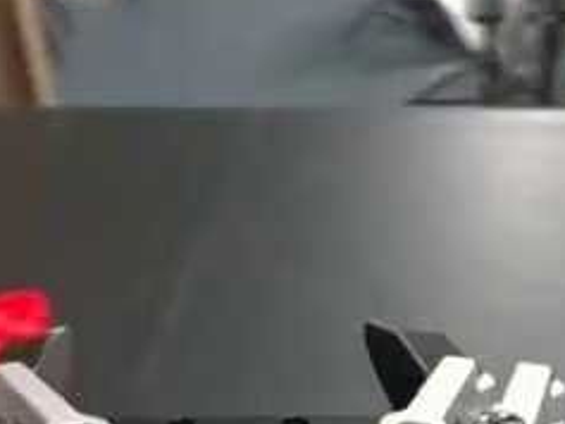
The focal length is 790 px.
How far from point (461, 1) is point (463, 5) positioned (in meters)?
0.021

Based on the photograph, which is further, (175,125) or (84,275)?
(175,125)

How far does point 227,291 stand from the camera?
0.407 metres

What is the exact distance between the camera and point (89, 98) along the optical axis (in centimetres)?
295.9

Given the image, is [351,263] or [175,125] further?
[175,125]

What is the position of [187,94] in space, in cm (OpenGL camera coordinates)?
(-36.5, 44.6, -293.3)

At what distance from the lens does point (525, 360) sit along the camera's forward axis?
0.354 meters

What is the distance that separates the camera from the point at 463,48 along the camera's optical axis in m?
3.136

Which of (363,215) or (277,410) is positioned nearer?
(277,410)

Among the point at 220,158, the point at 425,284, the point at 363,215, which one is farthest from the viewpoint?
the point at 220,158

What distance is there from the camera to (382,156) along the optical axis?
52.9 centimetres

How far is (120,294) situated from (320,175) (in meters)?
0.165

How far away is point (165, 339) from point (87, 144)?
24.9 centimetres

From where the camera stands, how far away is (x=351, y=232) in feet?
1.481

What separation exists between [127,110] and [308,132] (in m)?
0.160

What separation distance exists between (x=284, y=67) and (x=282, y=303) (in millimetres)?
2766

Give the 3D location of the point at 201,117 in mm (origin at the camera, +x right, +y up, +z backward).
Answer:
(-64, 73, -606)

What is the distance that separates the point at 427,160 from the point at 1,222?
10.86 inches

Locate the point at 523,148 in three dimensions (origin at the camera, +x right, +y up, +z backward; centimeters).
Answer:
(15.3, 4.2, -52.8)

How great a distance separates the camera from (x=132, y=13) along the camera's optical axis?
399.4 cm

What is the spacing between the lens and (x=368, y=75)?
9.737 ft

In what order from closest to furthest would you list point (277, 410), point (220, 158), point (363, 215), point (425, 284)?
point (277, 410), point (425, 284), point (363, 215), point (220, 158)

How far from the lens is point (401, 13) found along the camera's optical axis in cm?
359.8
